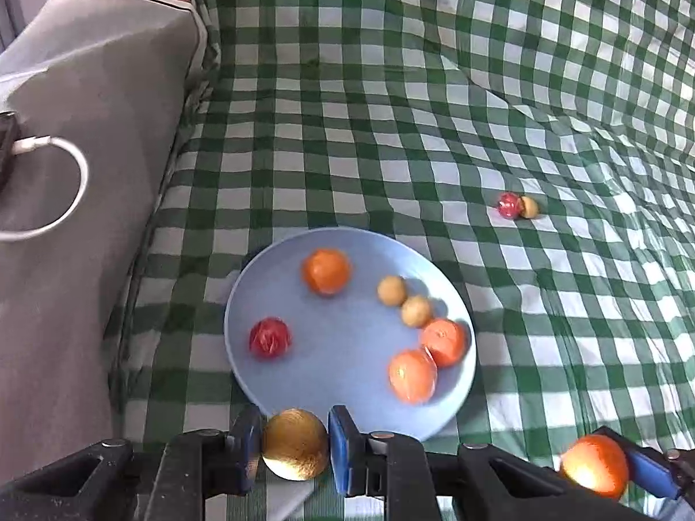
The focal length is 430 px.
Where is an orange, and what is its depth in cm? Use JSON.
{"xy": [595, 460], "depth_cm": 14.3}
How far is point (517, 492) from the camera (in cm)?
7.5
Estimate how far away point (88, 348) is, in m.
0.229
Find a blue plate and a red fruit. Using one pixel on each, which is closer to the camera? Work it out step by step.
Blue plate: at (345, 336), depth ≈ 33.7 cm
Red fruit: at (268, 338), depth ≈ 30.4 cm
Depths: 30.4 < 33.7
Answer: red fruit
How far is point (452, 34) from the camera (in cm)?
50.6
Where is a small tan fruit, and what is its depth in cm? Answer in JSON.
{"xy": [416, 310], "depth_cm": 33.6}
